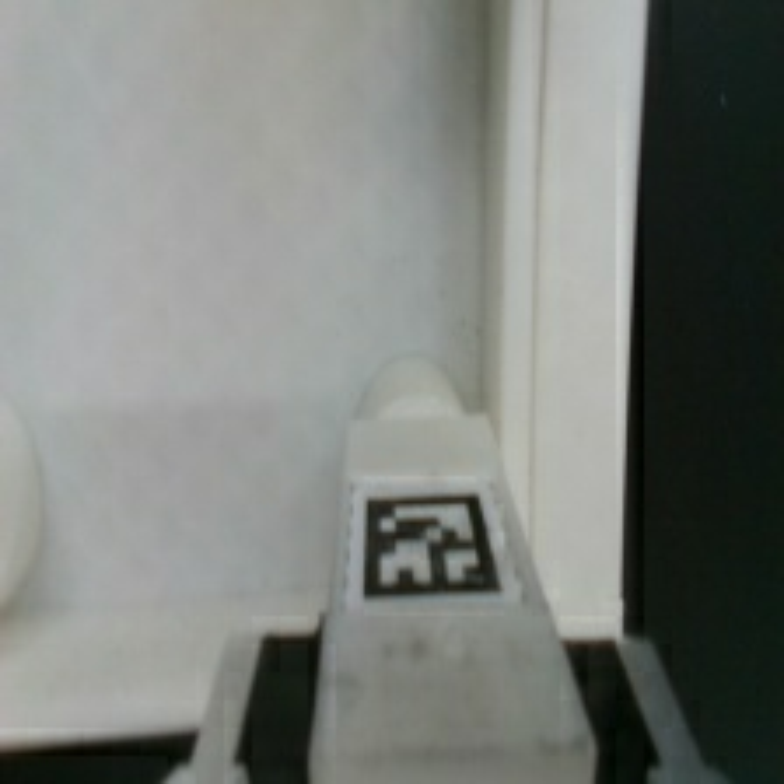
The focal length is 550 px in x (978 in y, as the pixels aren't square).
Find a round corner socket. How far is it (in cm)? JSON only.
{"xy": [414, 386], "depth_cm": 14.0}
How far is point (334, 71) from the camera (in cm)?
13.6
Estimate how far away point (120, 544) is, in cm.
14.9
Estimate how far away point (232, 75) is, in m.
0.136
